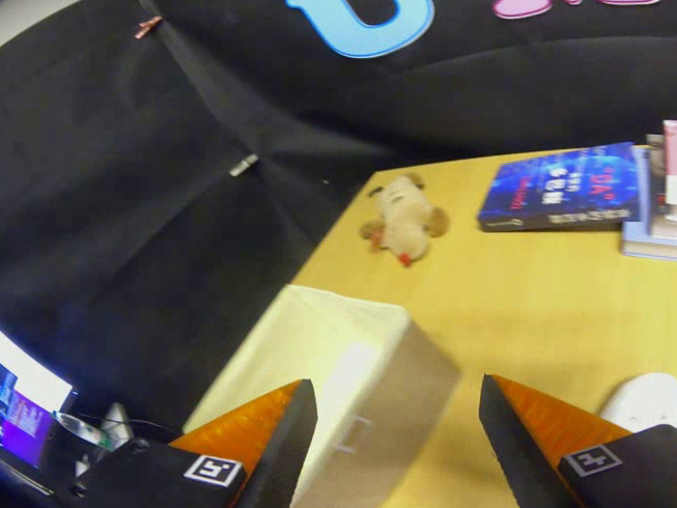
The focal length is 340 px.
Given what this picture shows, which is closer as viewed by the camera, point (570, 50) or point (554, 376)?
point (554, 376)

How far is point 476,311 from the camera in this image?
435 millimetres

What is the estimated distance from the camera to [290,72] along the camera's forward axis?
2.641 feet

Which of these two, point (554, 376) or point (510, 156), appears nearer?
point (554, 376)

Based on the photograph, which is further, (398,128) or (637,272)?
(398,128)

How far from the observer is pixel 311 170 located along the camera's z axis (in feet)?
3.585

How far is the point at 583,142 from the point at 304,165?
829 mm

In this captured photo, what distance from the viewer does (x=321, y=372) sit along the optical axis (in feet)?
1.569

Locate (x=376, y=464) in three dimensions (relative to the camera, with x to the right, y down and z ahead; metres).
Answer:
(0.026, 0.237, 0.272)

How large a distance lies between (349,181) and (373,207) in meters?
0.275

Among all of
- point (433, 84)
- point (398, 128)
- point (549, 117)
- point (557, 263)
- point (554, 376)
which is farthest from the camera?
point (398, 128)

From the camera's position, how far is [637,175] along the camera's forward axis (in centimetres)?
33.8

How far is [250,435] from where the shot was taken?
0.322ft

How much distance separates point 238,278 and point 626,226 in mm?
1022

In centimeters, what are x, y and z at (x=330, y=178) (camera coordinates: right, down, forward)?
(-3.2, -28.2, 109.7)

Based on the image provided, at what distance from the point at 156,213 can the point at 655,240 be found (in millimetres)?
1150

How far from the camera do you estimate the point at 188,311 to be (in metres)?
0.962

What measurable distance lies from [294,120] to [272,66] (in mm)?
211

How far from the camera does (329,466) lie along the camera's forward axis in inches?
9.02

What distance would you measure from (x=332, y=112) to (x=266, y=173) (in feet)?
1.175

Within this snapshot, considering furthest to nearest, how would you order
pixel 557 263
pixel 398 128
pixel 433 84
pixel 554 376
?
pixel 398 128
pixel 433 84
pixel 557 263
pixel 554 376

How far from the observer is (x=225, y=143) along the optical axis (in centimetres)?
105.8

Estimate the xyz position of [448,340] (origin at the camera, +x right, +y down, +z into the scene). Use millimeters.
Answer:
(144, 135, 427)
